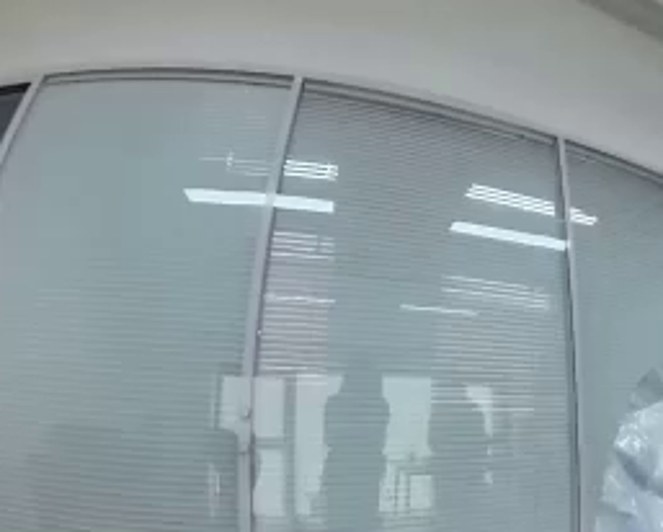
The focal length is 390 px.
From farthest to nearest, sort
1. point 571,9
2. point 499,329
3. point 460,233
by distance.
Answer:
point 571,9, point 460,233, point 499,329

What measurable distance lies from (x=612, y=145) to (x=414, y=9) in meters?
1.10

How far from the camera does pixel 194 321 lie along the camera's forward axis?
1.18 m

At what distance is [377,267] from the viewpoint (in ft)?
4.08

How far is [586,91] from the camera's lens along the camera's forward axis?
1.60 m

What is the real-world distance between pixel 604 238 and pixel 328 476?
4.401ft

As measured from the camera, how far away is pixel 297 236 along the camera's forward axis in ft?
4.19

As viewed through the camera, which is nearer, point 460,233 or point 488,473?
point 488,473

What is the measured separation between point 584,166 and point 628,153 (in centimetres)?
30.0

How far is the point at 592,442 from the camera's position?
3.314 feet

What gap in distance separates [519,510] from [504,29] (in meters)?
2.10

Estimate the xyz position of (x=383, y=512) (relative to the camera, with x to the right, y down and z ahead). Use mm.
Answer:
(102, 692, 977)

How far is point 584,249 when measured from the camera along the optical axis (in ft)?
4.19

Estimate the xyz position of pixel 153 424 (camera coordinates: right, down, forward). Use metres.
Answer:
(-0.519, 0.408, 1.077)

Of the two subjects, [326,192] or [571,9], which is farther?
[571,9]

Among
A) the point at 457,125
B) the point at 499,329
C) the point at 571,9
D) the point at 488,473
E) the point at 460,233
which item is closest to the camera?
the point at 488,473

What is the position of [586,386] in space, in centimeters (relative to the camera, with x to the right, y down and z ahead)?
(85.4, 39.6, 108.4)

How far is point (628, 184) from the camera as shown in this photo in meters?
1.41

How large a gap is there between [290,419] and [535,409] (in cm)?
76.8

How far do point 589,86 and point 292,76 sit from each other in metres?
1.37

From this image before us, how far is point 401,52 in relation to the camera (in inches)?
62.21

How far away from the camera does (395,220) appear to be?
4.270 feet

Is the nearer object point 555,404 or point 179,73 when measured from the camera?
point 555,404
